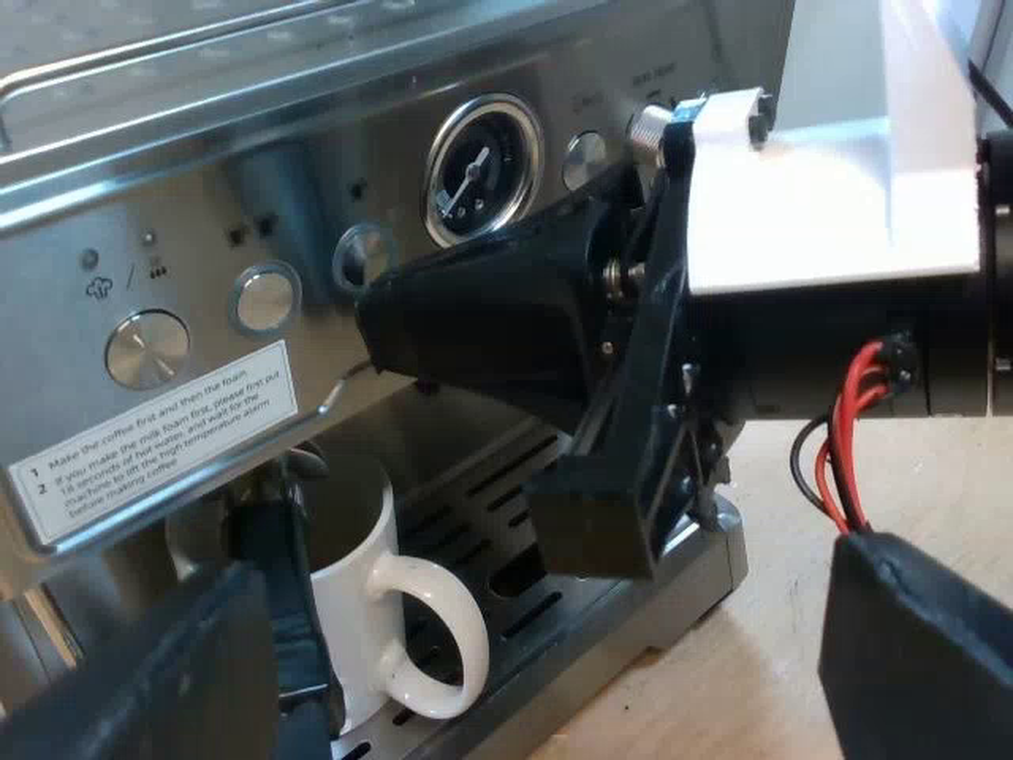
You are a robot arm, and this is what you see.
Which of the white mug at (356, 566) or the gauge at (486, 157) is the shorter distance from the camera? The gauge.
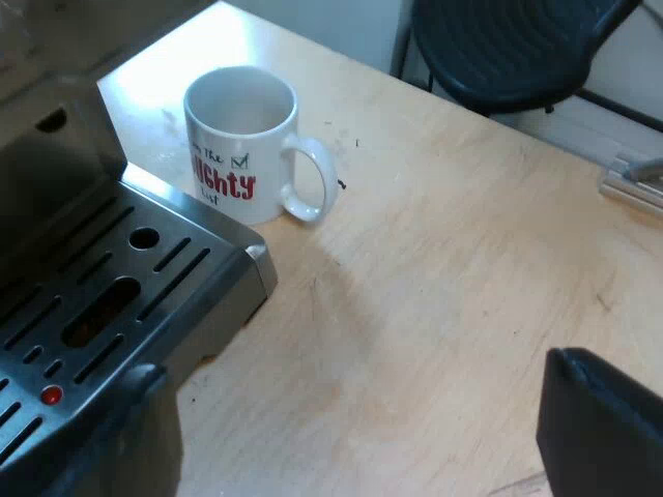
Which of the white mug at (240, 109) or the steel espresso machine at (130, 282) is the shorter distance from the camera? The steel espresso machine.
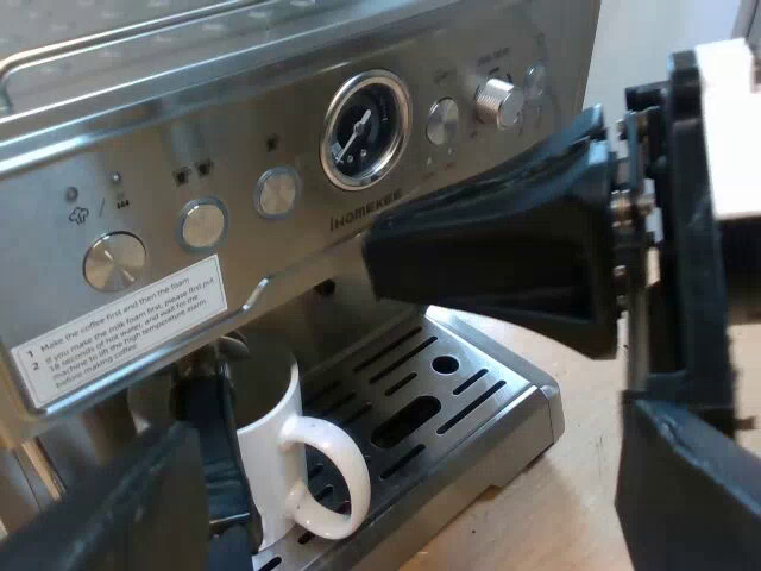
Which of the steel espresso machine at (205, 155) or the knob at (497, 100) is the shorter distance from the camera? The steel espresso machine.
